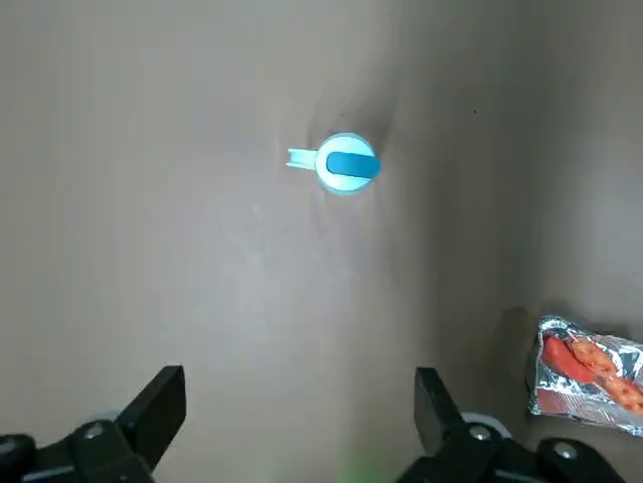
Say whether the surface at [143, 48] sits closer to the lens than the surface at [76, 443] does. Reply YES or NO.
Answer: NO.
Looking at this photo, what's the depth of the surface at [148, 261] in cm?
Answer: 61.8 centimeters.
What's the distance between the surface at [239, 122] and the surface at [143, 48] in cm?
Answer: 17.2 centimeters.
Camera distance of the surface at [508, 389] in cm?
Answer: 63.9 centimeters.
Find the depth of the surface at [239, 122]. Report lengths in cm.
Answer: 57.3 centimeters.
Work out how far the surface at [226, 109] is from the camera's viewpoint. Report lengths in cm.
Answer: 57.0 centimeters.
100 centimeters — is the surface at [586, 381] closer than that to the camera? Reply YES or NO.
Answer: YES.
